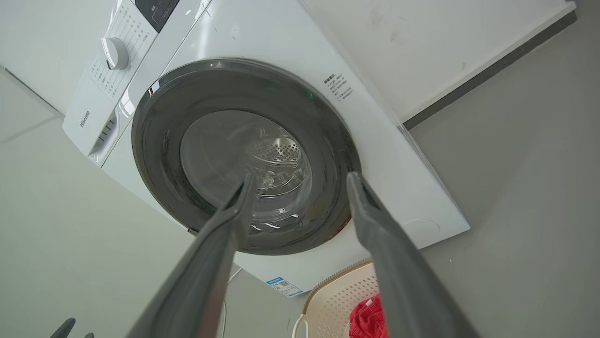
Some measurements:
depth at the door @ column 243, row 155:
556 millimeters
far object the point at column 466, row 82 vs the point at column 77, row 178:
the point at column 77, row 178
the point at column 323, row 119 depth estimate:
384 millimeters
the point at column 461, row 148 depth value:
767 millimeters
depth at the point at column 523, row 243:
477 millimeters
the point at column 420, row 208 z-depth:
523 millimeters
